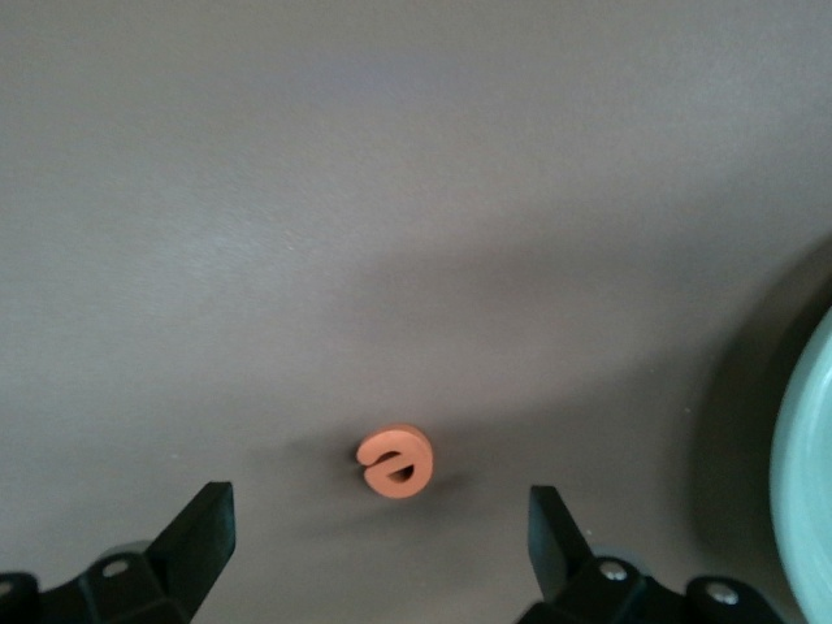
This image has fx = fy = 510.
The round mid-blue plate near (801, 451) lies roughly one hundred twenty-five millimetres from the fingertips.
